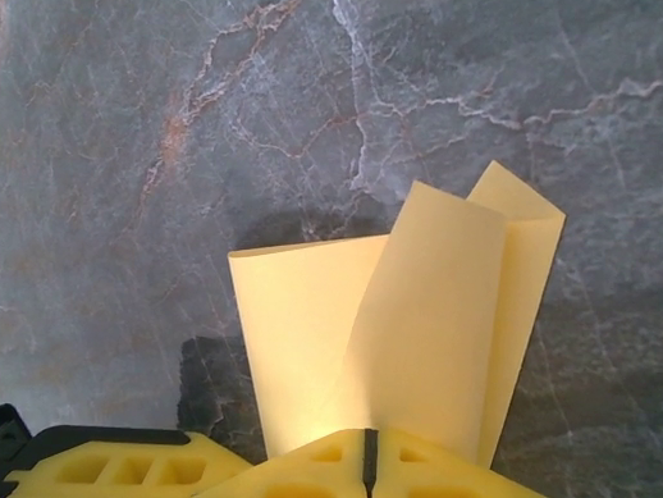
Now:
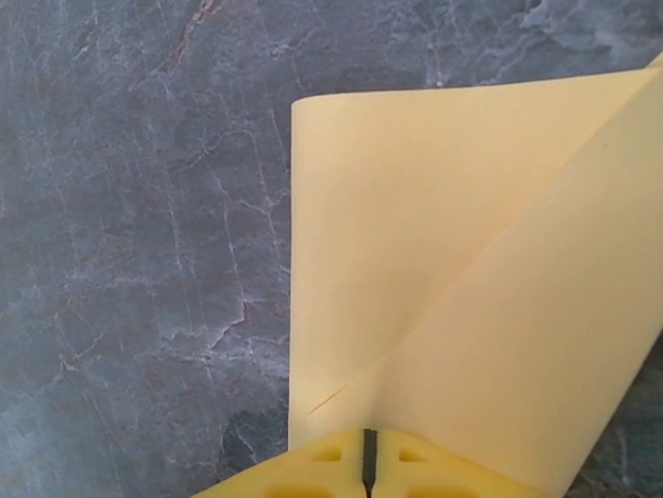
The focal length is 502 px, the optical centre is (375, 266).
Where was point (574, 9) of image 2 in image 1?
[379, 176]
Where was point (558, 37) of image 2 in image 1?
[374, 196]
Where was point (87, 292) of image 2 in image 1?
[108, 406]
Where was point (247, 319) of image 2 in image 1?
[225, 417]
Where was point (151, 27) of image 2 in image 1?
[116, 196]
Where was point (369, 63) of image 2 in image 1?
[264, 218]
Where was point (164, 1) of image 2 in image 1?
[122, 177]
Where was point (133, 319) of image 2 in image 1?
[145, 425]
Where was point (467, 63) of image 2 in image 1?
[324, 216]
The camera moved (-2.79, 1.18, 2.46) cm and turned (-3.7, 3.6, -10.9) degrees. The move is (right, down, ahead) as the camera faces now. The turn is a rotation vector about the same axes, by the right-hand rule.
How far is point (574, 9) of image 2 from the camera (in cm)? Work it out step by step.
In image 1: (379, 176)
Lens distortion: small
With the camera's turn undone = (379, 176) rotated by (3.7, -3.6, 10.9) degrees = (368, 142)
Parallax in x = 368 - 574 = -206 px
Pixels from centre = 368 - 375 = -7 px
Depth = (focal length · move right - pixels from centre · move ahead) / parallax = (502 · (-2.79) - (-7) · 2.46) / (-206) = (-1400.58 - (-17.22)) / (-206) = -1383.36 / (-206) = 6.7 cm
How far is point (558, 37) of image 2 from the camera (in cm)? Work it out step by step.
In image 1: (374, 196)
Lens distortion: small
With the camera's turn undone = (374, 196) rotated by (3.7, -3.6, 10.9) degrees = (359, 161)
Parallax in x = 359 - 558 = -199 px
Pixels from centre = 359 - 375 = -16 px
Depth = (focal length · move right - pixels from centre · move ahead) / parallax = (502 · (-2.79) - (-16) · 2.46) / (-199) = (-1400.58 - (-39.36)) / (-199) = -1361.22 / (-199) = 6.8 cm
